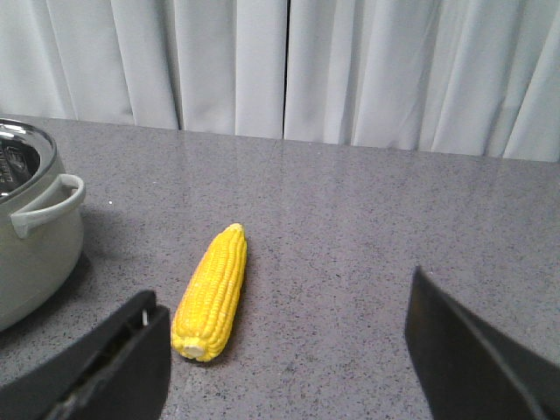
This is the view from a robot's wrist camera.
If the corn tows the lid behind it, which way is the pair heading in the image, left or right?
right
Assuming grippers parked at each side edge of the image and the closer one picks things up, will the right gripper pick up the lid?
no
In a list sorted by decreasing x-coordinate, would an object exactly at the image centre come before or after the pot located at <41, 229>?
before
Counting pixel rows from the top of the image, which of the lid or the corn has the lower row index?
the lid
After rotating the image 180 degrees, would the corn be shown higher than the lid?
yes
